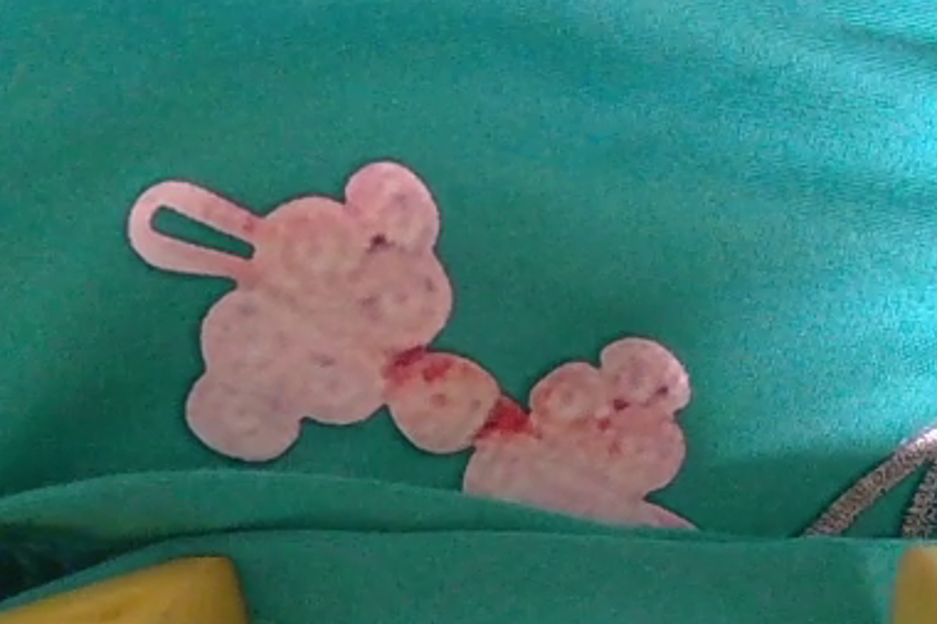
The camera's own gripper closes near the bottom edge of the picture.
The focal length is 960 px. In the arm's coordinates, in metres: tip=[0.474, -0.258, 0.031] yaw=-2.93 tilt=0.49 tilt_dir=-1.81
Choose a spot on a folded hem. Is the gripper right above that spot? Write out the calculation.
Folded hem: pixel (565, 598)
Going straight down, the gripper lands at: (563, 590)
Error right in the picture ≈ 0.000 m
Error up in the picture ≈ -0.001 m
Picture right, in the arm's axes = (cos(yaw), sin(yaw)) = (cos(-2.93), sin(-2.93)) = (-0.978, -0.210)
Picture up, in the arm's axes = (-sin(yaw), cos(yaw)) = (0.210, -0.978)
Move = error right × picture right + error up × picture up = 0.000 × (-0.978, -0.210) + (-0.001) × (0.210, -0.978) = (0.000, 0.001) m
Target = tip + move = (0.474, -0.258) + (0.000, 0.001) = (0.474, -0.257) m
Length of the move = √(0.000² + 0.001²) = 0.001 m
Lined up (within 0.02 m)? 0.001 < 0.02, so yes
